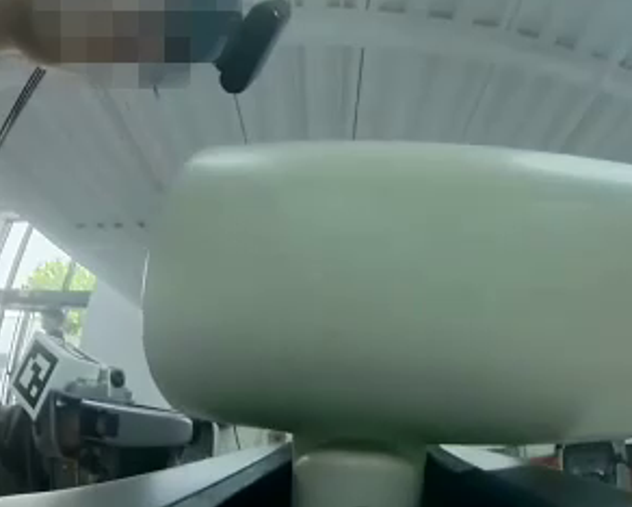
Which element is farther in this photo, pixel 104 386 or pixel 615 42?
pixel 615 42

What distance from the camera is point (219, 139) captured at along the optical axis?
7.585ft

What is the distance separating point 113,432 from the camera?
0.23m

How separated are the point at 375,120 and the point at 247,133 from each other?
0.89 meters

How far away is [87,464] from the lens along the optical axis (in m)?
0.23

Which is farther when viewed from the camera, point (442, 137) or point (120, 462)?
point (442, 137)

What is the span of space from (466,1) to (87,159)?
2.88m

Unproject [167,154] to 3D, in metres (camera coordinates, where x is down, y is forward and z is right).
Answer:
(-0.768, 2.447, -1.154)

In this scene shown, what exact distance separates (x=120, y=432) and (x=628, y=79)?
2573 mm

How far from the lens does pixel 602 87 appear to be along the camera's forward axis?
4.510ft

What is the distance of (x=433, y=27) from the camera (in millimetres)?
1445

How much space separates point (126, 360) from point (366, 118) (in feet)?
15.82

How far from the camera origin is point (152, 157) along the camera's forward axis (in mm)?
2461

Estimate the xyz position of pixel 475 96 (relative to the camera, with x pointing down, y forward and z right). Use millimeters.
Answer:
(-1018, 1839, 980)

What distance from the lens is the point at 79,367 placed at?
0.889 feet

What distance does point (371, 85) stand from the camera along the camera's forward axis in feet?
6.14

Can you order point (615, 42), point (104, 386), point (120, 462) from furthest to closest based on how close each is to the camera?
point (615, 42) > point (104, 386) > point (120, 462)

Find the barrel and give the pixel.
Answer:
[423,295]
